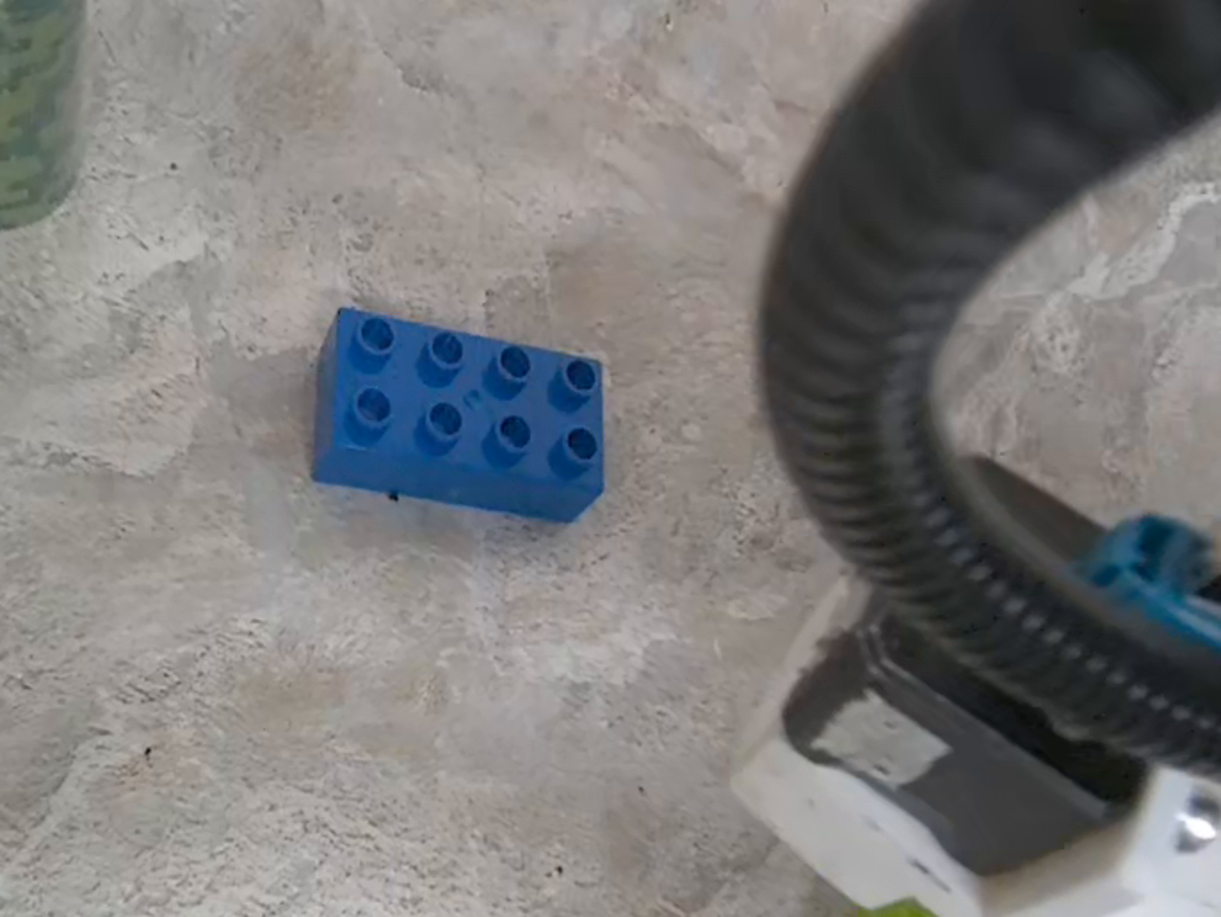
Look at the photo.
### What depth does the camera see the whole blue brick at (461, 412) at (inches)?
around 9.9 in

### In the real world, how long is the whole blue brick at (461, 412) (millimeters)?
around 65 mm

